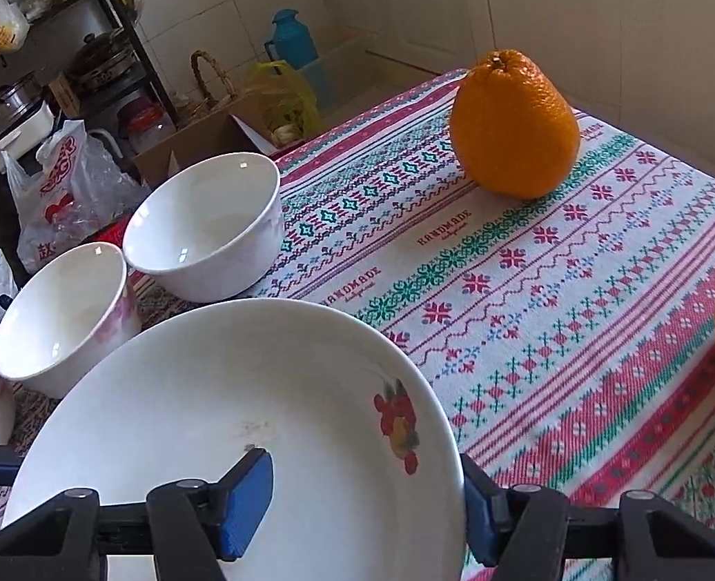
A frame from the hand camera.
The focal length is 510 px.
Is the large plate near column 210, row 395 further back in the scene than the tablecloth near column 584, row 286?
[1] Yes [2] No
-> 2
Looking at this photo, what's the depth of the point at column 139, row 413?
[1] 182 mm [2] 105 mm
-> 1
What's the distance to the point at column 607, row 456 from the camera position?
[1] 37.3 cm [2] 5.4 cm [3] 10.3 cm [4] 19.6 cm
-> 4
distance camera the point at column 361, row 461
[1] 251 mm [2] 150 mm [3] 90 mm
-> 2
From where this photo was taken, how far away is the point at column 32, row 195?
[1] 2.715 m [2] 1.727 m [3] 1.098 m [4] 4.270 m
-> 3
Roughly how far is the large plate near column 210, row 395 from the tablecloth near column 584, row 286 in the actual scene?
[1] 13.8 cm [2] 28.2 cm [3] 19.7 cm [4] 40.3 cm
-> 3
